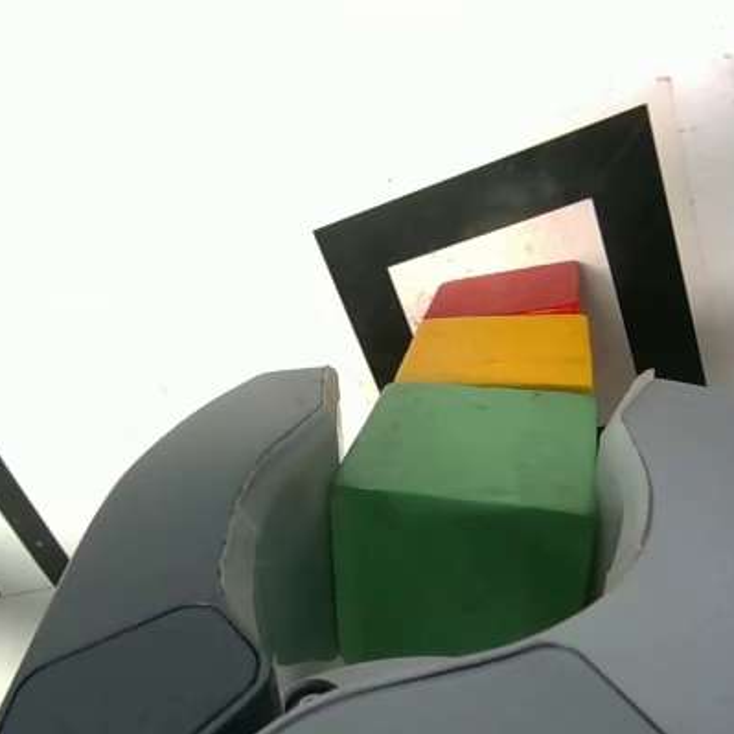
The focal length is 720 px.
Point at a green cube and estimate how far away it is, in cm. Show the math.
Position in the image: (464, 510)
Edge pixels: (333, 522), (595, 522)
Apparent span = 595 - 333 = 262 px
Physical span ≈ 3.8 cm
Distance = focal length * physical span / apparent span = 720 * 3.8 / 262 = 10.4 cm
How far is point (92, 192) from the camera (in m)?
0.234
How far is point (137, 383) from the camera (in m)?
0.268
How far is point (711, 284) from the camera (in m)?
0.200
